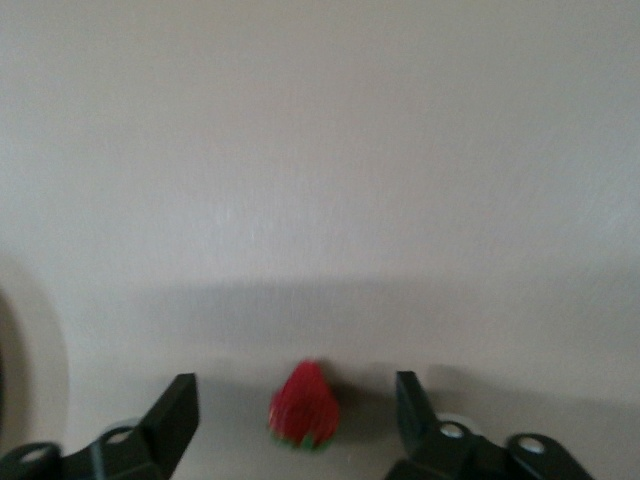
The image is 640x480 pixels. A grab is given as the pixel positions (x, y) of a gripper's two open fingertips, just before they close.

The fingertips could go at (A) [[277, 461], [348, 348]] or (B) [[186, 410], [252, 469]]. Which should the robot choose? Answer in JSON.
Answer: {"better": "A", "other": "misses"}

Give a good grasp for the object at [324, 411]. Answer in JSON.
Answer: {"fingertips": [[244, 378], [383, 441]]}

